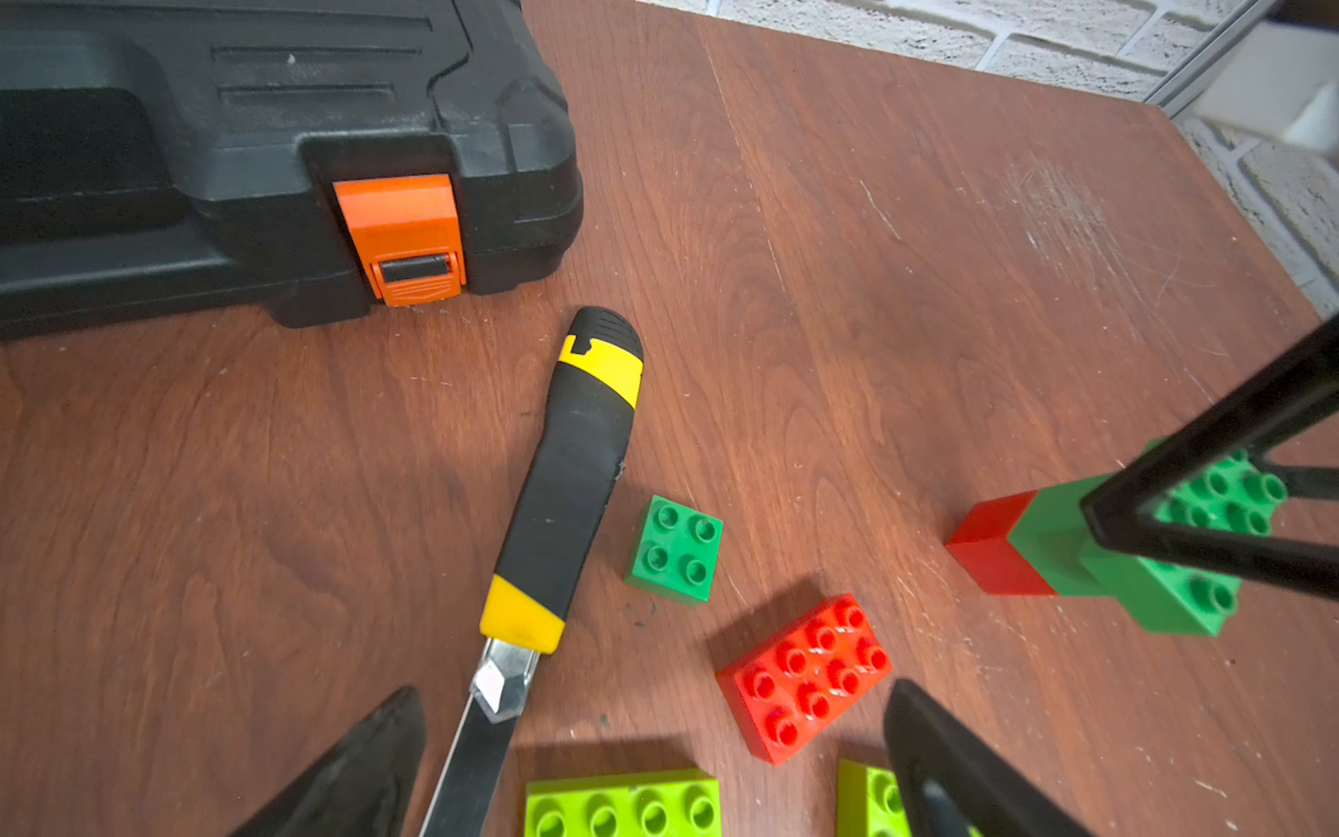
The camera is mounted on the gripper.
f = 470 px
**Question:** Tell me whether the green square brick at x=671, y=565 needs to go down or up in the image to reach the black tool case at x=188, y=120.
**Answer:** up

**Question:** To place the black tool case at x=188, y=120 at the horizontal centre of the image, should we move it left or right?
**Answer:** right

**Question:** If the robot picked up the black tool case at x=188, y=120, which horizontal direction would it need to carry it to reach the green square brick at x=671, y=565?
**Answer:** right

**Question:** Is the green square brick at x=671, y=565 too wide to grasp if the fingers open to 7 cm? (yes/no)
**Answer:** No.

